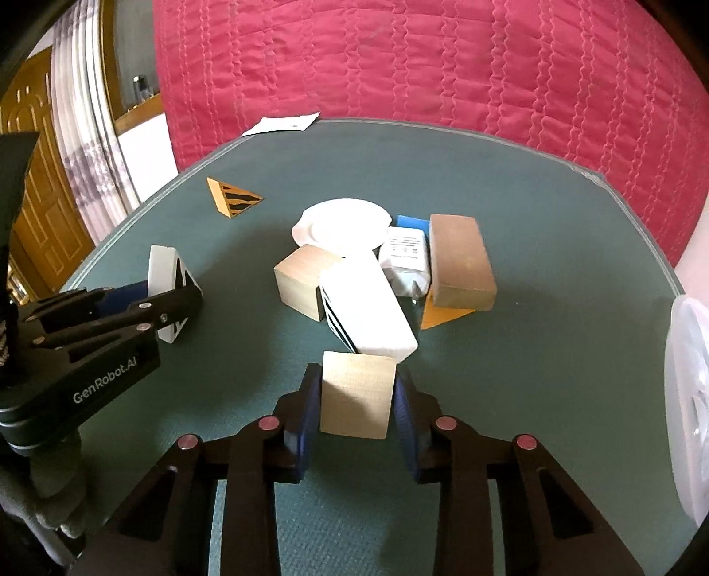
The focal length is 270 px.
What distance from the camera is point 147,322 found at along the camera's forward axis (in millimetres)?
102

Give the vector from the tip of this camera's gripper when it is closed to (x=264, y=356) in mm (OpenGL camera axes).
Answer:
(-50, 6, -9)

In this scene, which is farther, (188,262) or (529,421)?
(188,262)

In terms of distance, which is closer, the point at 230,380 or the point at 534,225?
the point at 230,380

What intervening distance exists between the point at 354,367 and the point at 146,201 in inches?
15.94

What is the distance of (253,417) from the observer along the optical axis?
0.116 meters

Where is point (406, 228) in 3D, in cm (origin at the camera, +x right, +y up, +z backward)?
(3.3, 4.7, -17.3)

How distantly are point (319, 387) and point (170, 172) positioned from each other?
175.0cm

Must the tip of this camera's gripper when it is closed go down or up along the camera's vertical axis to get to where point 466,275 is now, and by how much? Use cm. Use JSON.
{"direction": "up", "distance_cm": 4.7}

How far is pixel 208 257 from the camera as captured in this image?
7.77 inches

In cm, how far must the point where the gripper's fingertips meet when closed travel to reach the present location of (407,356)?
2.7

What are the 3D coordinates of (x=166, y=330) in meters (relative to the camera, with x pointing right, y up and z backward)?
(-0.115, -0.018, -0.137)

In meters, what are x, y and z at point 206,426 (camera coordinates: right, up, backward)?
(-0.075, -0.063, -0.111)

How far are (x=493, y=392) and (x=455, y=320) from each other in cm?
4.7

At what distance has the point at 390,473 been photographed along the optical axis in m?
0.098

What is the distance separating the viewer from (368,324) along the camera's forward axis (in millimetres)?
127

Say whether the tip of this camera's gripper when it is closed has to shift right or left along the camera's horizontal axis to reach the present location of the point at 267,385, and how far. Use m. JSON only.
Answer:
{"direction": "left", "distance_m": 0.045}

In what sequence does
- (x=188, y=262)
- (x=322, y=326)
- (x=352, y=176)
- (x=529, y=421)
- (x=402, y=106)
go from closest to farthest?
(x=529, y=421) → (x=322, y=326) → (x=188, y=262) → (x=352, y=176) → (x=402, y=106)

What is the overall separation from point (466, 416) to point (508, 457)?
0.170ft

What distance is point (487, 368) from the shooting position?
0.419 feet

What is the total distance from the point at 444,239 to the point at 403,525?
13.4 centimetres

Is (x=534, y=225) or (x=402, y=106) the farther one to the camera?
(x=402, y=106)

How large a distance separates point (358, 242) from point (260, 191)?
0.550 feet

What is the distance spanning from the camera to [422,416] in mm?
81

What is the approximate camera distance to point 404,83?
1.382 ft

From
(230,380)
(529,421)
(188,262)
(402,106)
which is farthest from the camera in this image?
(402,106)

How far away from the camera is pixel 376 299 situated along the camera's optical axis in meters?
0.129
